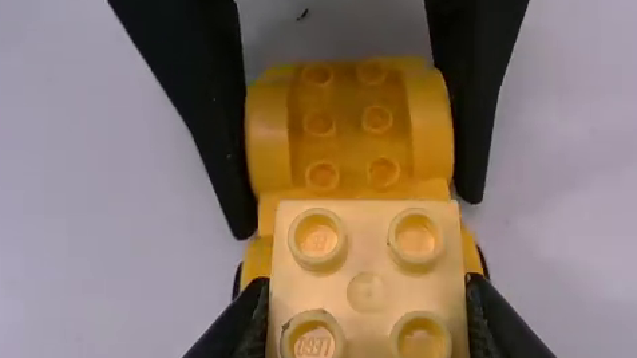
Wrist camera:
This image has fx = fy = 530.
Input: Tell me the distance between the camera and the pale yellow block @ 366,327. (Unit: mm)
Output: About 80 mm.
